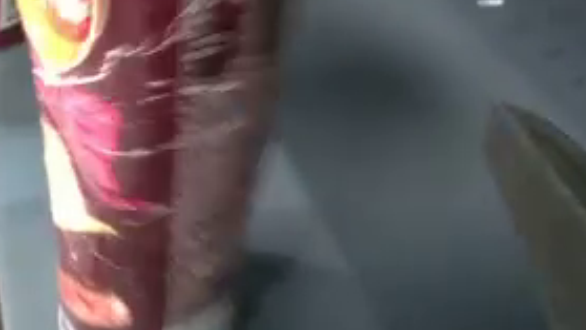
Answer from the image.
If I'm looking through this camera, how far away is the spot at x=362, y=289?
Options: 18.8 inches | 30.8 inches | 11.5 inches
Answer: 11.5 inches
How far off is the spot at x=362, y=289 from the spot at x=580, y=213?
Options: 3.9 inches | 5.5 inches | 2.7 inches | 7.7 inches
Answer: 7.7 inches
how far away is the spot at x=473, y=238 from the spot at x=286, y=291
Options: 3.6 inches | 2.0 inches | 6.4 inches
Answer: 3.6 inches
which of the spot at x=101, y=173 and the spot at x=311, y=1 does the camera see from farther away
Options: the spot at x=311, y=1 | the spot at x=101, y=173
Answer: the spot at x=311, y=1
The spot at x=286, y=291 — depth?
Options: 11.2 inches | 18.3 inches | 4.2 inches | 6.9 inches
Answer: 11.2 inches
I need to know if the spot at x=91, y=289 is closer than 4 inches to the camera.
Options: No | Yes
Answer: No
